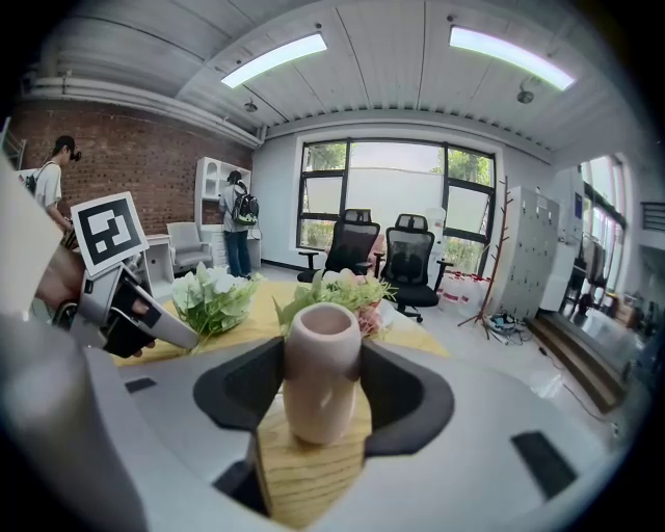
Find the distance between the surface at 361,151 and the camera. (Unit: m) No need to be exact. Answer in JSON.
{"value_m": 2.4}
how far away is the pale pink vase at 322,358 from the surface at 296,175
(Unit: m) No need to be exact. Answer in JSON.
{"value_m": 3.2}
Distance, the surface at 309,185 to the surface at 264,333, in m? No need to be exact. Answer in JSON.
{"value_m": 3.1}
Kindly provide the distance between the surface at 361,151 and the surface at 456,220. (Unit: m) No need to be exact. Answer in JSON.
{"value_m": 2.0}
